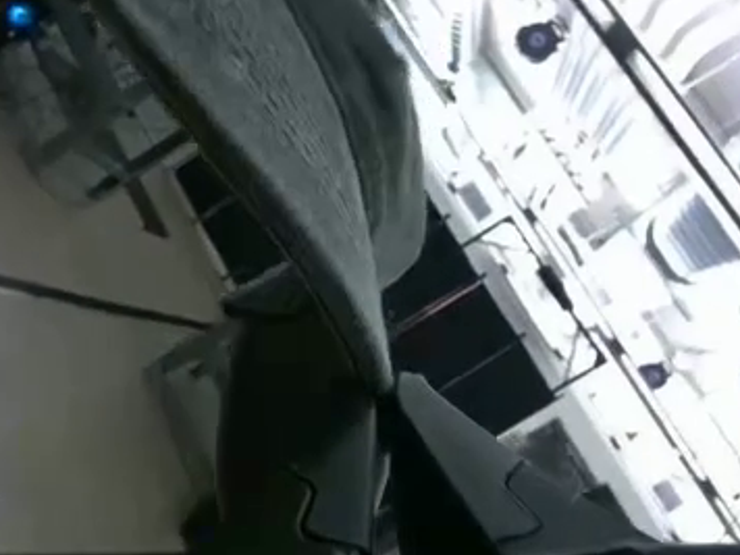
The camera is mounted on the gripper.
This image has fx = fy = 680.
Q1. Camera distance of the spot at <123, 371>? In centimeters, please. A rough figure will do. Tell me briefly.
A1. 287 centimetres.

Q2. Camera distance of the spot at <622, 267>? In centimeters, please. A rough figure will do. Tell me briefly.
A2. 379 centimetres.

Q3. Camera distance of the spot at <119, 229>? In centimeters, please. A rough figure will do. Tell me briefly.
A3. 379 centimetres.

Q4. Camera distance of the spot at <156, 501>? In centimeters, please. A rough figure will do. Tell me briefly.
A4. 254 centimetres.

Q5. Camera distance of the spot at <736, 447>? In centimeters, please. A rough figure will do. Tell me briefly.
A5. 364 centimetres.

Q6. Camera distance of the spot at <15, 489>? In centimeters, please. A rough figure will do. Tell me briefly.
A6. 186 centimetres.

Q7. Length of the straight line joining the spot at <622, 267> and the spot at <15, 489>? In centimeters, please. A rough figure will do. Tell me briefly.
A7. Somewhere around 315 centimetres.

